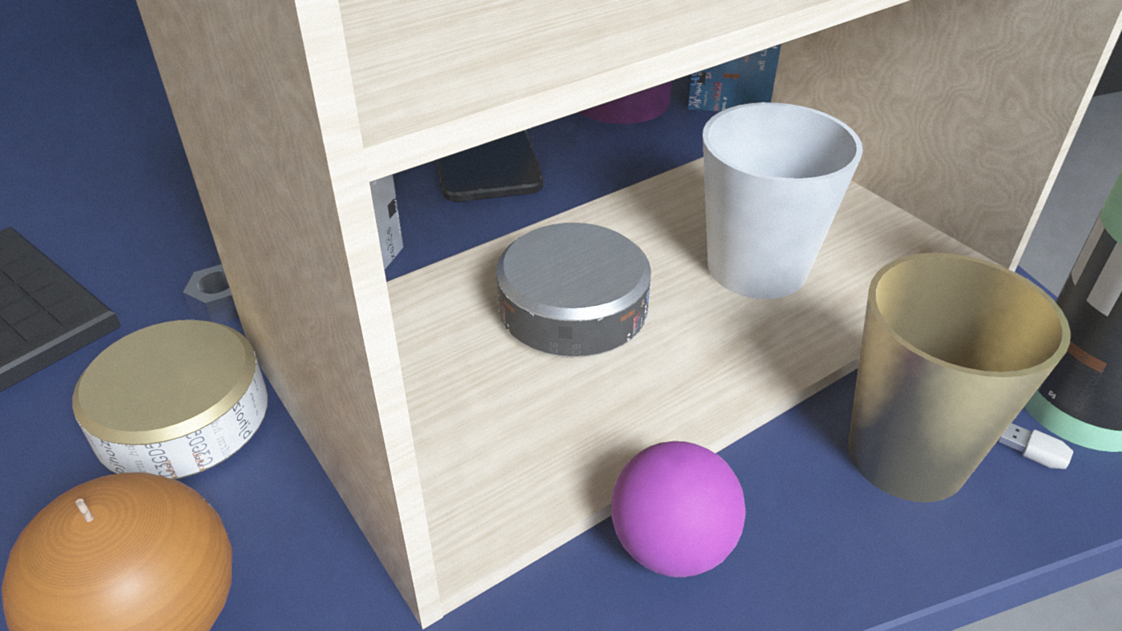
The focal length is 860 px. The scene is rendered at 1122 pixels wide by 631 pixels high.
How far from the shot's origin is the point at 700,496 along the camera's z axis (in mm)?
342

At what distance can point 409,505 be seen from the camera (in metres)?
0.30

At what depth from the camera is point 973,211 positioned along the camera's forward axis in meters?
0.53

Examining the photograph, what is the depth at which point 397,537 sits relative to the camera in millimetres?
324

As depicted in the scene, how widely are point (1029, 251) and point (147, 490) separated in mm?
1833

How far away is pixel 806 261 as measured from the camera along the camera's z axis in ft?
1.60

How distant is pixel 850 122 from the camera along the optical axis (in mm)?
580

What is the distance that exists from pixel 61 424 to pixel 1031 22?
0.55 meters

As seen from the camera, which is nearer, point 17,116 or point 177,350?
point 177,350

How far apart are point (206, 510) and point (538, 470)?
14.6 centimetres

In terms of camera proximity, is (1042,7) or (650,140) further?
(650,140)

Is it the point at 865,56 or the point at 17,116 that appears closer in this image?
the point at 865,56

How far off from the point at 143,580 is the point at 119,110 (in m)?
0.52

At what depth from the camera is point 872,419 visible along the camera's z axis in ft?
1.28

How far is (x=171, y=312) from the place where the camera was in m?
0.51

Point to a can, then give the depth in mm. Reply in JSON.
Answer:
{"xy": [171, 399], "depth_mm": 407}

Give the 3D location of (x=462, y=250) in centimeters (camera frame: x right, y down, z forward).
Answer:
(-6.4, -4.2, 55.4)

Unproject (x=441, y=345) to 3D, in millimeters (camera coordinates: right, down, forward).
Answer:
(-66, 16, 472)
